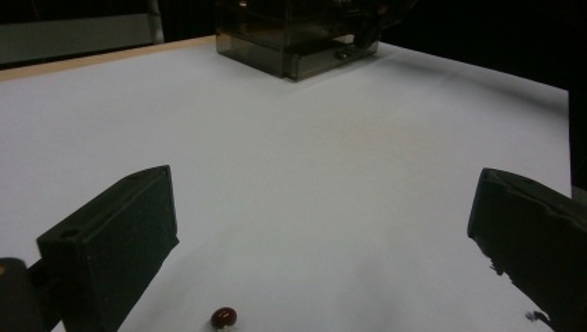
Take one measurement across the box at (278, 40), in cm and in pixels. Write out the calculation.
Real span ≈ 20.7 cm
Edge pixels: (218, 40), (352, 40)
Span in pixels = 352 - 218 = 134 px
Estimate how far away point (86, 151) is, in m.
0.234
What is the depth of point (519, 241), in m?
0.075
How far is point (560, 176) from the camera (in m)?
0.269
